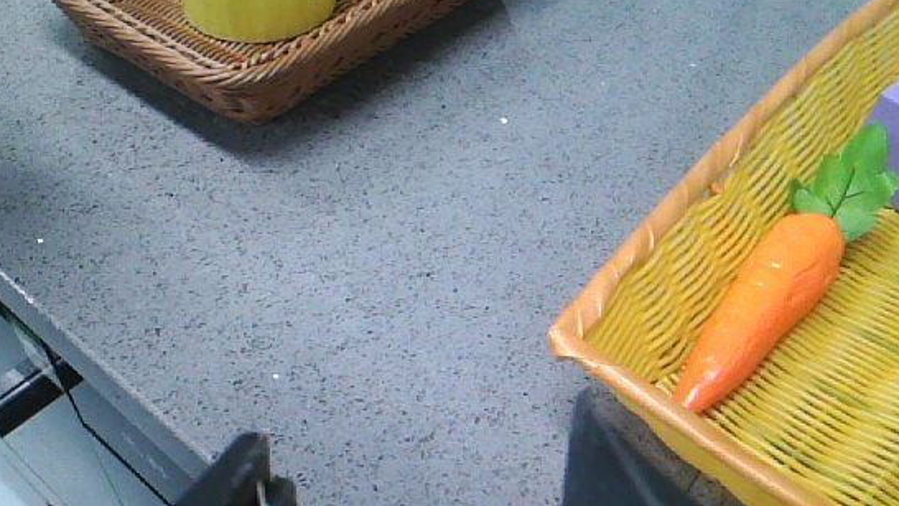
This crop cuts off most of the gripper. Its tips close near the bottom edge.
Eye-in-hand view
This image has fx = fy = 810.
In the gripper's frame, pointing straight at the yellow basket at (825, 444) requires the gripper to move down.
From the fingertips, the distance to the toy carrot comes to 324 mm.
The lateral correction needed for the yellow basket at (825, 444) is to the right.
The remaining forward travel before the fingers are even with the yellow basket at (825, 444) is 215 mm.
